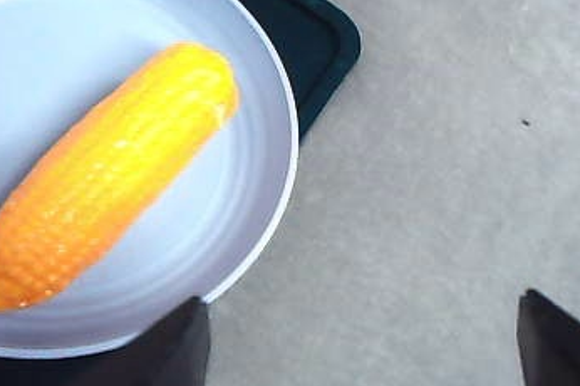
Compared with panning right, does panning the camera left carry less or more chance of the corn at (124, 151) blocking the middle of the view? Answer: More.
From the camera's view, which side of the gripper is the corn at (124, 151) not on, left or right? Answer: Right.
